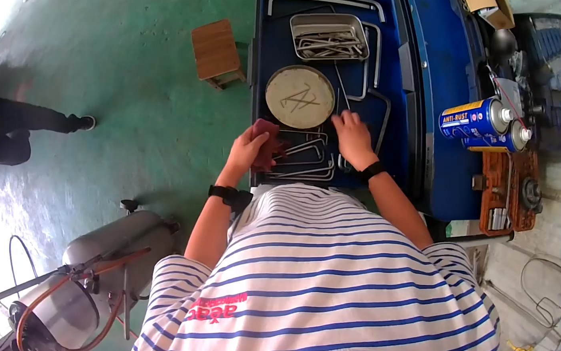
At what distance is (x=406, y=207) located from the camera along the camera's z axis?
0.41 metres

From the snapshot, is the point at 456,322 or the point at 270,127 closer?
the point at 456,322

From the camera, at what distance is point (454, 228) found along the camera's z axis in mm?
845

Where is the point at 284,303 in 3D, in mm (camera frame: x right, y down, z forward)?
(5, 103, 180)

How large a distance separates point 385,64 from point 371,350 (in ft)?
2.22

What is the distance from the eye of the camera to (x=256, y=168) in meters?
0.52

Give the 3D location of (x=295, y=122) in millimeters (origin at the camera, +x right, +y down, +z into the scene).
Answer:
(39, -132, 603)

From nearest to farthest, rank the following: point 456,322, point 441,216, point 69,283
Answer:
1. point 456,322
2. point 441,216
3. point 69,283

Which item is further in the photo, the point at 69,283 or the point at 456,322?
the point at 69,283

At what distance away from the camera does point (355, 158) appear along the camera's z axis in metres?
0.50

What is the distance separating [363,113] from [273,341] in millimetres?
599

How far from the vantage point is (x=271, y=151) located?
535mm

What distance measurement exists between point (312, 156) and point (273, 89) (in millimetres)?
197

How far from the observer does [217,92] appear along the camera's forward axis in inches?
51.45

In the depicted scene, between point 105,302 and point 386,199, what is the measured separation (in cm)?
100.5

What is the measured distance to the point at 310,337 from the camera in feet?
0.49

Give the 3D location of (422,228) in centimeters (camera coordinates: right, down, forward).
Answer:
(25.9, 9.1, 38.5)

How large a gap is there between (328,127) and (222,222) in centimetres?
35.5

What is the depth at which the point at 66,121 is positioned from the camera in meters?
1.21

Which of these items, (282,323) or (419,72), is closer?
(282,323)

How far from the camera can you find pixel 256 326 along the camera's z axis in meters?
0.16

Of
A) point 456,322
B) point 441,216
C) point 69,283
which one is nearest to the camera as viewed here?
point 456,322

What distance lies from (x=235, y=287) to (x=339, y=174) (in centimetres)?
47.6
